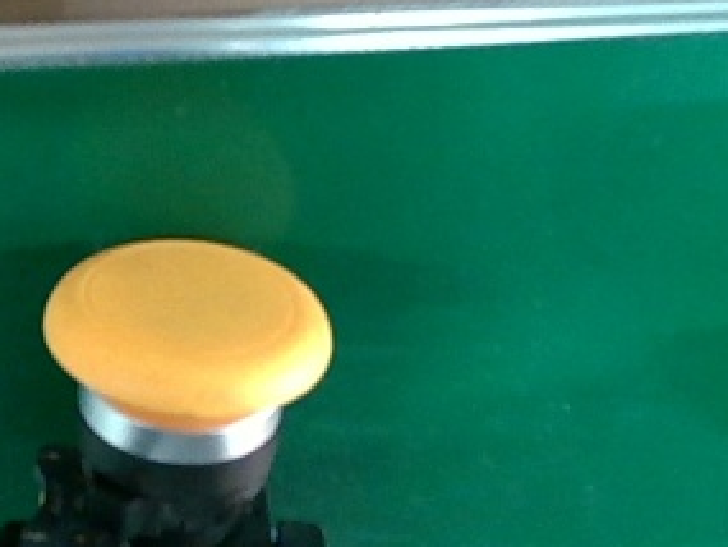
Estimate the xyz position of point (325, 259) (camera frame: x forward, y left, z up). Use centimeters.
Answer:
(15.3, 0.6, 0.2)

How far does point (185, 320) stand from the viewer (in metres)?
0.133

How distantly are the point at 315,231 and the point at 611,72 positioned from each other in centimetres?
4.9

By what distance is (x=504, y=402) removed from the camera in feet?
0.559

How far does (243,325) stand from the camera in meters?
0.134

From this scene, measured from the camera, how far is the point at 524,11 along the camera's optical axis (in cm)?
14.6

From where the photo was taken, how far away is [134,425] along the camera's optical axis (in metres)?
0.128

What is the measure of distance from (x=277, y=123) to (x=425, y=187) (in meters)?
0.025

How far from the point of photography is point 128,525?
0.132m

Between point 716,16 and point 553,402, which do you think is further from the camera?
point 553,402

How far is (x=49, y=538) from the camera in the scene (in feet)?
0.439

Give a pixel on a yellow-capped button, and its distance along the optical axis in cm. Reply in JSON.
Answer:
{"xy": [187, 336], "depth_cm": 13.1}

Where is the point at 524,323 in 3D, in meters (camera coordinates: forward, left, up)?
(0.165, -0.025, -0.008)

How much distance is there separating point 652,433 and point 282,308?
76mm

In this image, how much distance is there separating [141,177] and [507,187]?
55mm

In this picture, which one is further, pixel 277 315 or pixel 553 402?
pixel 553 402

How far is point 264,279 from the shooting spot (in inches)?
5.60

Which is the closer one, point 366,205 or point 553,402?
point 366,205
